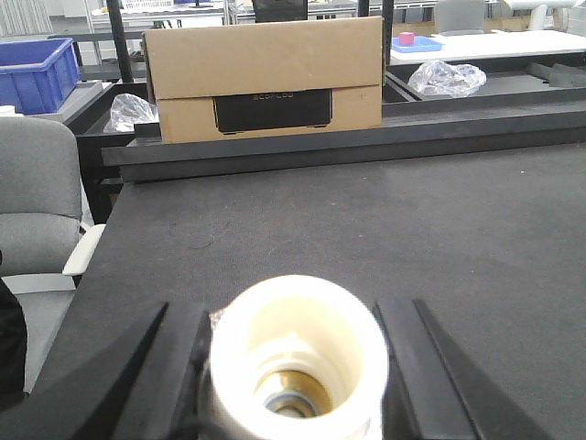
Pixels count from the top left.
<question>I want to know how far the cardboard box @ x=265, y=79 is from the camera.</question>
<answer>90.1 cm</answer>
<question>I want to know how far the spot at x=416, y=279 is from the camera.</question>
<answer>63.6 cm</answer>
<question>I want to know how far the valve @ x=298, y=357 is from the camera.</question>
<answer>10.9 cm</answer>
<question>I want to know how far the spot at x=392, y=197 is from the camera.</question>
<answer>85.1 cm</answer>
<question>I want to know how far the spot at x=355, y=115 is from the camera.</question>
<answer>96.1 cm</answer>
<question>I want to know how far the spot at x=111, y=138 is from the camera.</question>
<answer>124.7 cm</answer>
